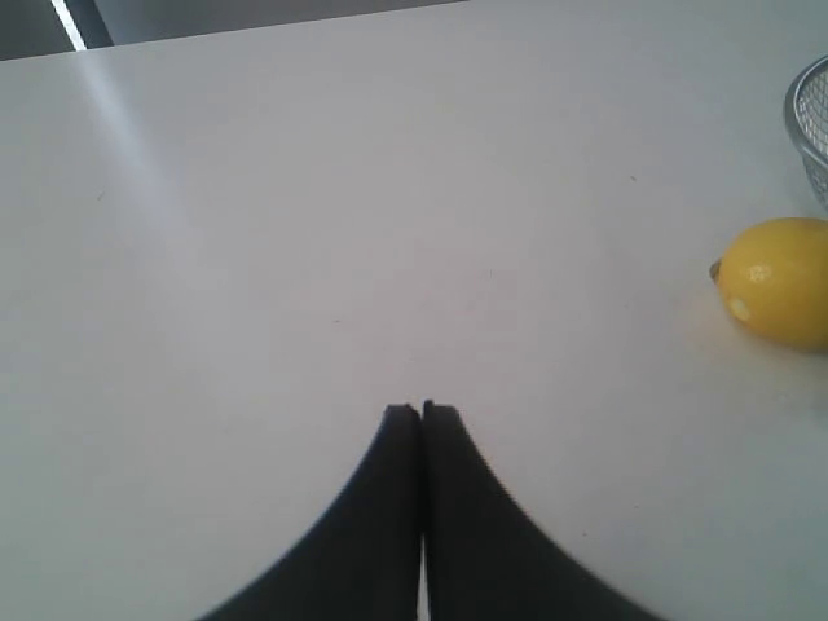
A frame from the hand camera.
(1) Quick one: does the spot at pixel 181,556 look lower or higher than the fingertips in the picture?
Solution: Lower
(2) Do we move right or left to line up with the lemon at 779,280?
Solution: Right
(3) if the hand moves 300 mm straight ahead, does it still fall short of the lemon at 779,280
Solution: No
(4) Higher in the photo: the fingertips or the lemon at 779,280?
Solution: The lemon at 779,280
